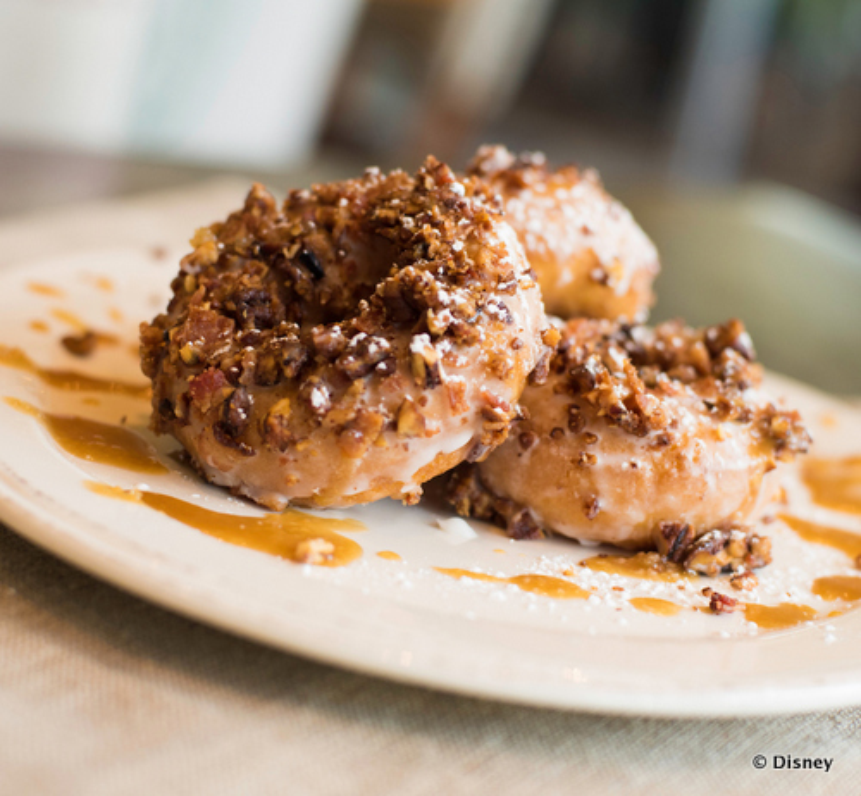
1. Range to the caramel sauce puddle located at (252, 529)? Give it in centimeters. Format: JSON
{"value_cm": 26.9}
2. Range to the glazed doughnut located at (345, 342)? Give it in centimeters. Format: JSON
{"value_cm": 27.6}
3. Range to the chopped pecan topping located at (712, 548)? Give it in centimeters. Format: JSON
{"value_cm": 30.2}
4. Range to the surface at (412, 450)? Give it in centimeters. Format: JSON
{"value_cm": 27.6}
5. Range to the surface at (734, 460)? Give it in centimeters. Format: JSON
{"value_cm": 30.9}
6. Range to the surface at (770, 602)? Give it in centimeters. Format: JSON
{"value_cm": 29.2}
